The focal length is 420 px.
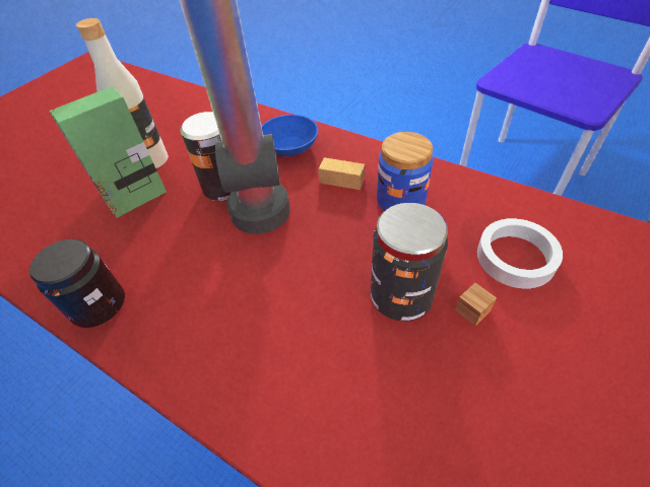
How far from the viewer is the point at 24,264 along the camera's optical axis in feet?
1.961

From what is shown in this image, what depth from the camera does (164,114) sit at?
83.7 centimetres

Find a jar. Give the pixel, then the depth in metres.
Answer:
(404, 169), 0.553 metres

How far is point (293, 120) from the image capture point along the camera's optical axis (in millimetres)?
754

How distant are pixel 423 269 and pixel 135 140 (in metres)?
0.444

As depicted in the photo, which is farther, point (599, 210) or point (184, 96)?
point (184, 96)

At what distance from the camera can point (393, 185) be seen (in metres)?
0.573

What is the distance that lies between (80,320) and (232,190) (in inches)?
9.50

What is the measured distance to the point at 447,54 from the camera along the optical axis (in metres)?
2.599

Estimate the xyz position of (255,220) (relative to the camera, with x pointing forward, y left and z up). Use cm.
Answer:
(58.6, 9.7, 3.2)

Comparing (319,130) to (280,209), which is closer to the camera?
(280,209)

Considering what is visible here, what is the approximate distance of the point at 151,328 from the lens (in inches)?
20.41

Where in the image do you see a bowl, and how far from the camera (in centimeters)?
[290,134], 75.9 centimeters

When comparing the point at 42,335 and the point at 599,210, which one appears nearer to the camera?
the point at 599,210

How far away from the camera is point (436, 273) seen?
44.3 centimetres

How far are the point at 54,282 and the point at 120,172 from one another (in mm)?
216

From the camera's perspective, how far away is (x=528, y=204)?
62.2cm

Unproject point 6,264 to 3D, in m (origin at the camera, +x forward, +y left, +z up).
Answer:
(0.599, 0.455, -0.030)

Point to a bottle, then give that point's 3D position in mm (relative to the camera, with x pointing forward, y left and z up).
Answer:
(123, 84), at (616, 296, 234)

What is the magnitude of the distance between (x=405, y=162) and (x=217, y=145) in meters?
0.243
